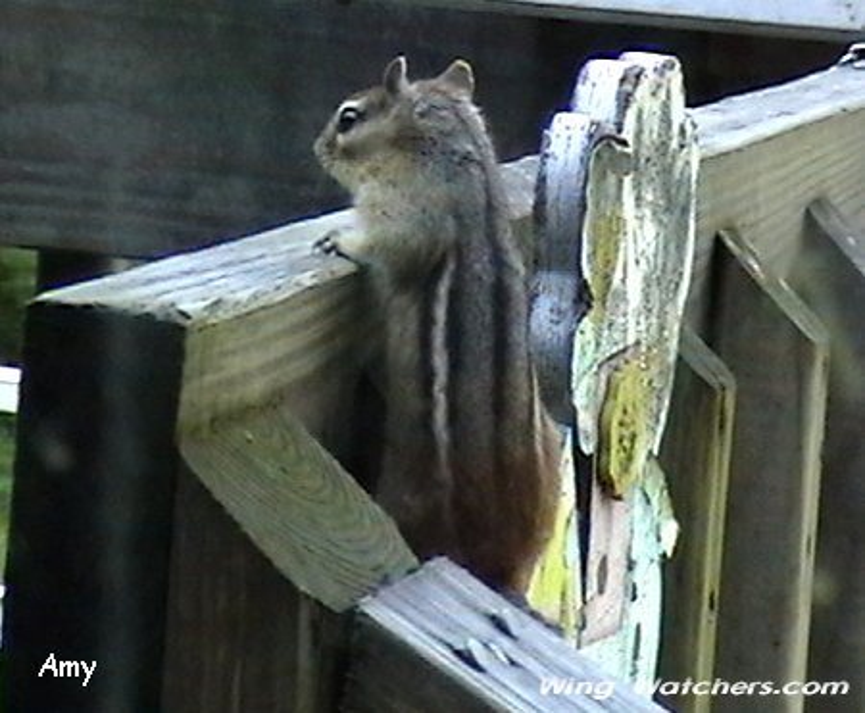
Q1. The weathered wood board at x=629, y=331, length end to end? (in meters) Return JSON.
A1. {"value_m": 0.18}

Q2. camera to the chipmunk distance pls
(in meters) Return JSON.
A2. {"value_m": 1.27}

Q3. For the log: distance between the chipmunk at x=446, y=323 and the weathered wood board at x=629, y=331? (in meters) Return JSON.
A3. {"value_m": 0.10}

